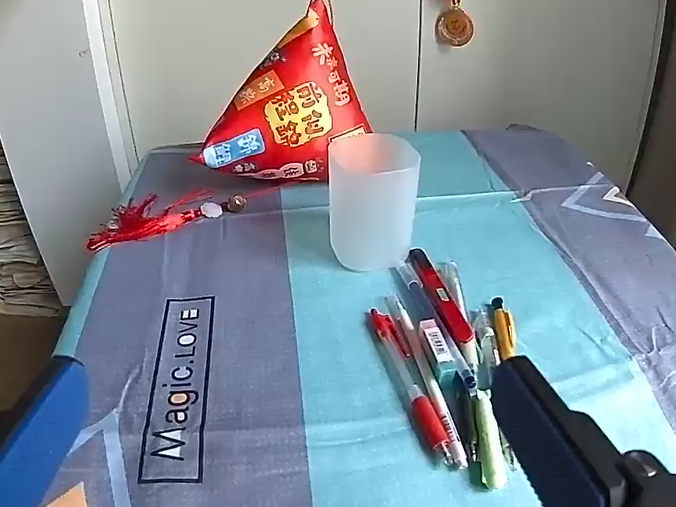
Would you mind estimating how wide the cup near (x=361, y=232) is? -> About 6.7 cm across.
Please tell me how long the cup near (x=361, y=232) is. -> 11.4 cm.
